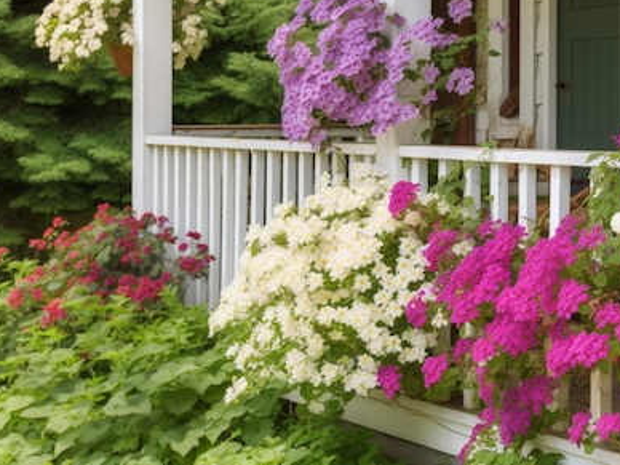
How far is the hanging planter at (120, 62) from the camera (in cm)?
729.3
